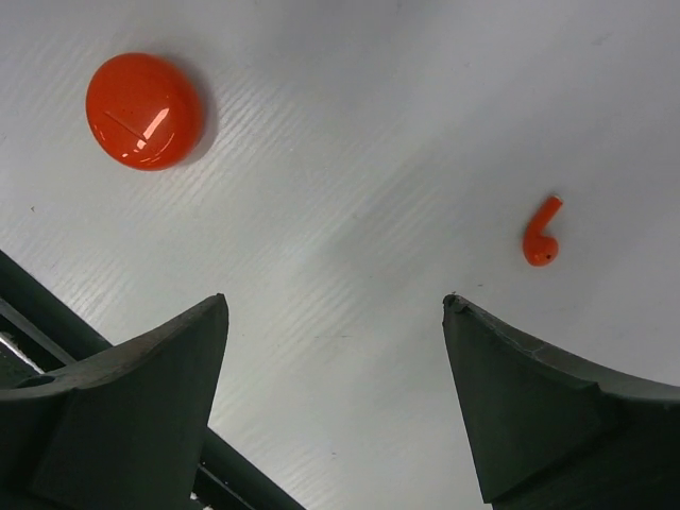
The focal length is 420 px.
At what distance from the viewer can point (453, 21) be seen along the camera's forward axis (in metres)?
0.170

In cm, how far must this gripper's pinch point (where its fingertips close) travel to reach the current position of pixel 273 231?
6.9

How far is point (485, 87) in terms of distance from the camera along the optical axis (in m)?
0.177

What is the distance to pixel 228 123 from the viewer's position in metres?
0.190

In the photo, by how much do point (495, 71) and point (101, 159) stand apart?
0.611ft

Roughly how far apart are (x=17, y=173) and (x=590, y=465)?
25.5 centimetres

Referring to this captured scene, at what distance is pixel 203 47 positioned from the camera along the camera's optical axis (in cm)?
18.0

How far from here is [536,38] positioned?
0.557 feet

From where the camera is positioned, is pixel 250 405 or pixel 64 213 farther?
pixel 250 405

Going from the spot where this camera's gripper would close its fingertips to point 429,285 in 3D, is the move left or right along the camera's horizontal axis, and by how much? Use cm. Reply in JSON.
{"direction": "right", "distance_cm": 4.6}

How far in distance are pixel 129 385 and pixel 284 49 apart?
15.3 cm

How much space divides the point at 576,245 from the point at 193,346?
174 millimetres

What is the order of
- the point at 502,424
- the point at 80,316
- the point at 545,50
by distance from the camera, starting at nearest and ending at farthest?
the point at 502,424 → the point at 545,50 → the point at 80,316

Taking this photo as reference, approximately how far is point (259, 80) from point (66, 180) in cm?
11.0

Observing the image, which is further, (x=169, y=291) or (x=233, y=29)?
(x=169, y=291)

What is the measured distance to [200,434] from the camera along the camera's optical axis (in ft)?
0.392

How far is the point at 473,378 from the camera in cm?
11.6

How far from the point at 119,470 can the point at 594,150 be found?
205 mm

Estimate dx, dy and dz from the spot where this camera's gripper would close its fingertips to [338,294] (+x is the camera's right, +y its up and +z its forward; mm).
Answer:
(1, -3, 62)

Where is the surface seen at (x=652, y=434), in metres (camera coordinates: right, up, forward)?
(0.040, -0.022, 0.052)

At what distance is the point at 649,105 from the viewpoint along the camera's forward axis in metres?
0.174

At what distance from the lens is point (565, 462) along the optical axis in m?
0.070

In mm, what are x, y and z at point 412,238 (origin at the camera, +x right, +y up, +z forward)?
(35, 9, 199)

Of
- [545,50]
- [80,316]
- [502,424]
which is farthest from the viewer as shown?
[80,316]

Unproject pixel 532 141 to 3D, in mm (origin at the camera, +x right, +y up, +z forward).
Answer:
(85, 51, 182)

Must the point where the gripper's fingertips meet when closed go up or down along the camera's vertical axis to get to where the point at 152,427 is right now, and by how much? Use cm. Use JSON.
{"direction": "down", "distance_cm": 2.0}

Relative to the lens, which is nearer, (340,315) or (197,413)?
(197,413)
